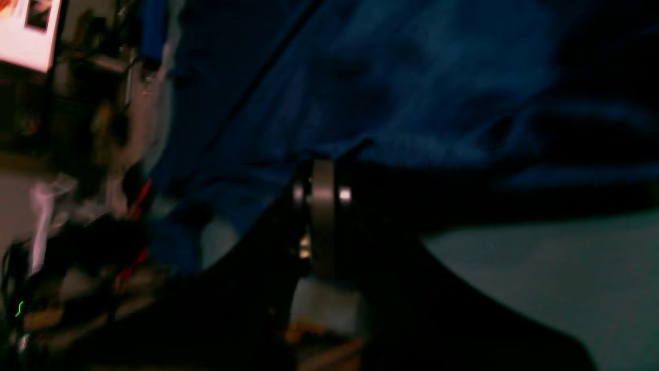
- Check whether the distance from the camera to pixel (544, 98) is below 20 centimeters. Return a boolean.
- true
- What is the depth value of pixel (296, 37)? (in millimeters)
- about 208 millimeters
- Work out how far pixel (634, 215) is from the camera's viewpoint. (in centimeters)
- about 8.8 centimeters
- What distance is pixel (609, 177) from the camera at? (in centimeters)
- about 9.1 centimeters
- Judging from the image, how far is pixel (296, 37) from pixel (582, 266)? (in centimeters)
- about 21.0 centimeters
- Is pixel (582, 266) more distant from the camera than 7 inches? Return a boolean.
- false
